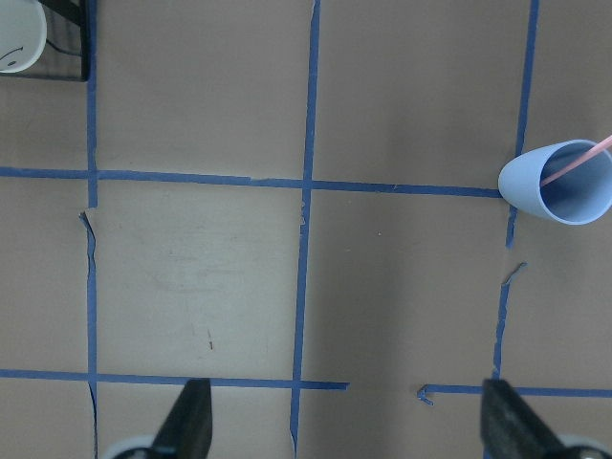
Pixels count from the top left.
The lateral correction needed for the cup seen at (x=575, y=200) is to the right.
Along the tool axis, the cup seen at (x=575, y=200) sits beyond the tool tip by 30.9 cm.
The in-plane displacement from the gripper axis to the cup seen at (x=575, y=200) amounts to 26.2 cm to the right and 5.5 cm up.
